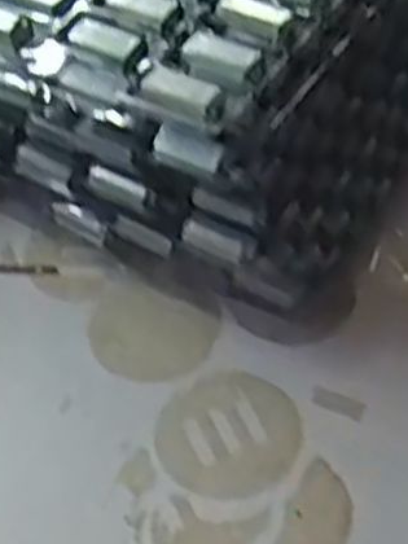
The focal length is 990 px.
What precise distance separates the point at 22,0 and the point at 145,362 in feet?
0.489

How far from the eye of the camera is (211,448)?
0.368m

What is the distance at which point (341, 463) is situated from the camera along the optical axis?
36.0 cm

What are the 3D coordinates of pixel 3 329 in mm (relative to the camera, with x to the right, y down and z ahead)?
(-84, 24, 412)

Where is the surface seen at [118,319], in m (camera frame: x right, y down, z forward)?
(-0.036, 0.020, 0.411)

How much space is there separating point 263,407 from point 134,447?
5.2cm

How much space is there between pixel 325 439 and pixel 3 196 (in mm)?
189

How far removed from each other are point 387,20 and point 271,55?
0.088 m

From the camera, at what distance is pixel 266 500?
35.2 centimetres

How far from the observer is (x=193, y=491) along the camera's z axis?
0.358 m

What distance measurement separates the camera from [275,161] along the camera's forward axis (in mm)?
373

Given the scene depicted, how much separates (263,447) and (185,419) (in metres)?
0.032

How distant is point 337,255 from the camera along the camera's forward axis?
40.7cm

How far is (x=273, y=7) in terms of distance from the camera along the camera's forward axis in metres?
0.358

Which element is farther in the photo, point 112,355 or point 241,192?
point 112,355

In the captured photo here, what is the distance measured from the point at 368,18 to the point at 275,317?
12.6 cm

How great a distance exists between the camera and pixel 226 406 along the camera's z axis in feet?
1.248

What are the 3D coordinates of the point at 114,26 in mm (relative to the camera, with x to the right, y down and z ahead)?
(-33, -91, 368)

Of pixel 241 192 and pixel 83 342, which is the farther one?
pixel 83 342

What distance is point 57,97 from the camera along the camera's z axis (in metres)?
0.364
